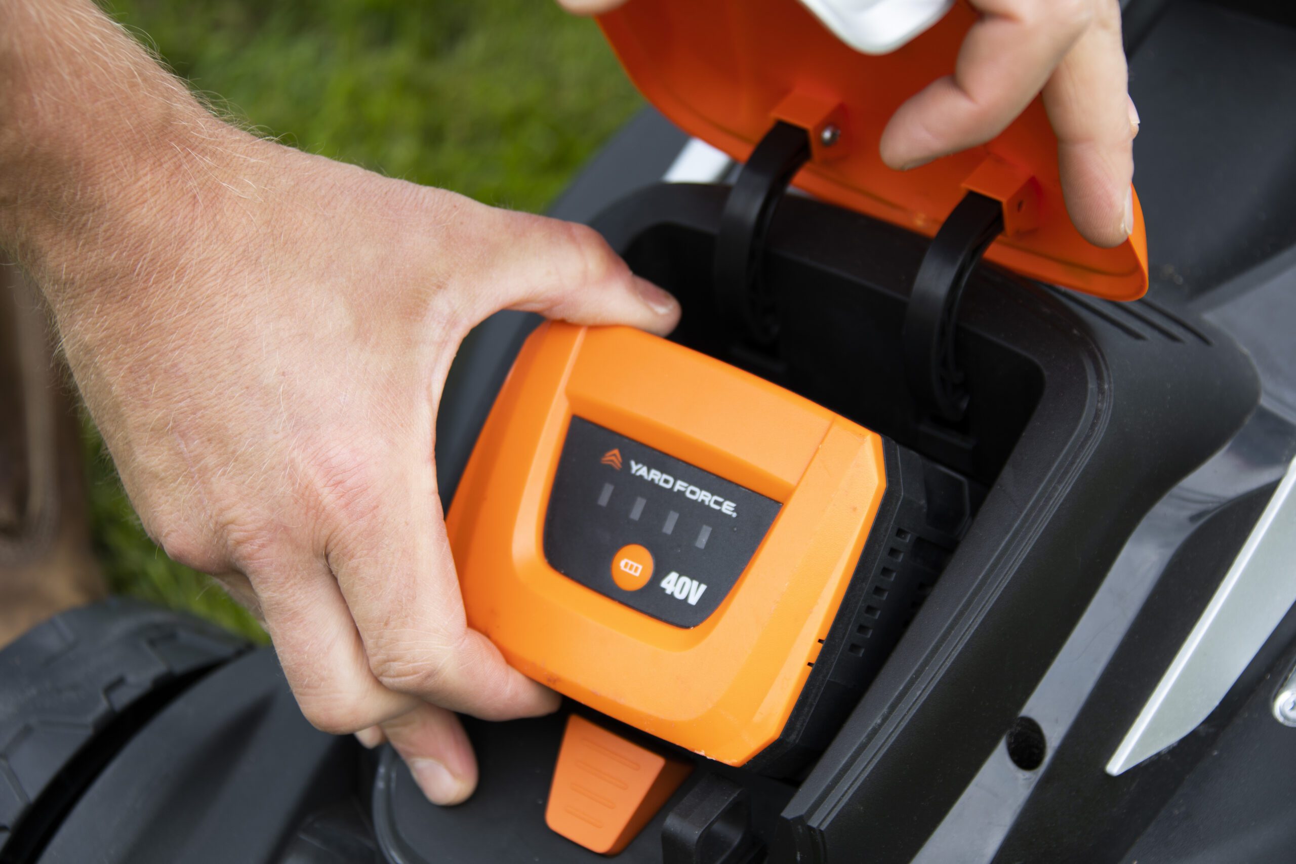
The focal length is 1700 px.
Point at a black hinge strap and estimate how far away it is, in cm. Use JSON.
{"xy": [942, 306], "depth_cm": 47.8}
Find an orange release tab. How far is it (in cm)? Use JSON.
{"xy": [607, 786], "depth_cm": 49.4}
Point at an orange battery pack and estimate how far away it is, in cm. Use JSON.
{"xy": [688, 540], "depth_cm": 47.7}
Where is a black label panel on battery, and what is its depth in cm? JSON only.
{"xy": [653, 521], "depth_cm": 48.3}
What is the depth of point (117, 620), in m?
0.59
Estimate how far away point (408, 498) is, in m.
0.47
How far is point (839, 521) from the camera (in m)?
0.46
